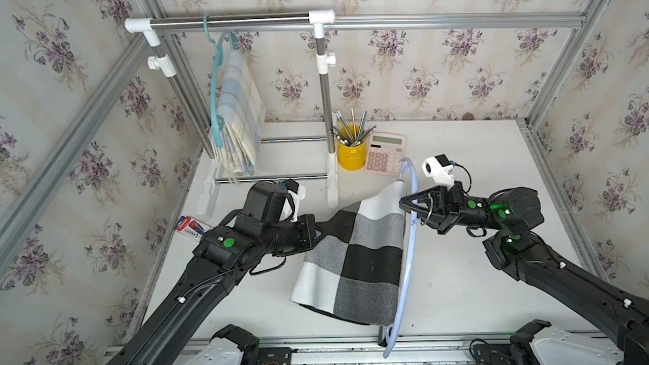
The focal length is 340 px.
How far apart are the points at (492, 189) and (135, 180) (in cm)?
86.5
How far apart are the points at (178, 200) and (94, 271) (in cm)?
34.6
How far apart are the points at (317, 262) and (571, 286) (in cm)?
44.2
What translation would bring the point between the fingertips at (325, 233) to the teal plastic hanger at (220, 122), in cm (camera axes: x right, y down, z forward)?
-24.1, -24.5, 2.7
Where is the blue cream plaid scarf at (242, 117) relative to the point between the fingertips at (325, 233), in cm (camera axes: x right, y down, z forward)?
-21.7, -26.3, 10.2
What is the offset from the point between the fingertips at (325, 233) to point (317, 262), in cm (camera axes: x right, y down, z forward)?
-1.0, 4.8, -5.0
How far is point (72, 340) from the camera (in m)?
0.69
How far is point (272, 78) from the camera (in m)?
1.15
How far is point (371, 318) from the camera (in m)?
0.64
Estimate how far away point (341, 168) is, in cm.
109.7
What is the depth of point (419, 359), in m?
0.76
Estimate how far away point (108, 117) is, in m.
0.73
